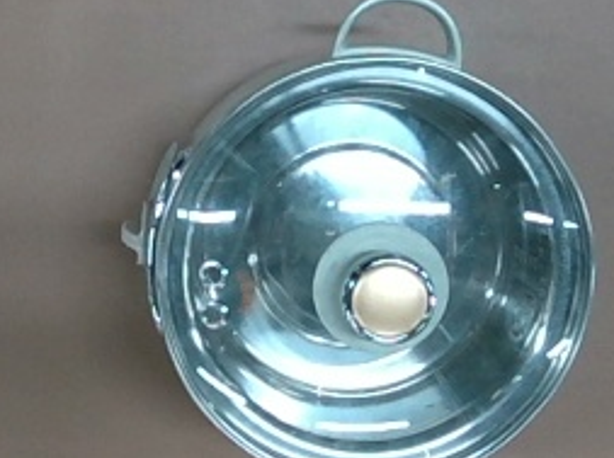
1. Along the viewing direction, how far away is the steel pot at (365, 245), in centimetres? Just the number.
47.7
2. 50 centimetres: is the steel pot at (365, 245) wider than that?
no
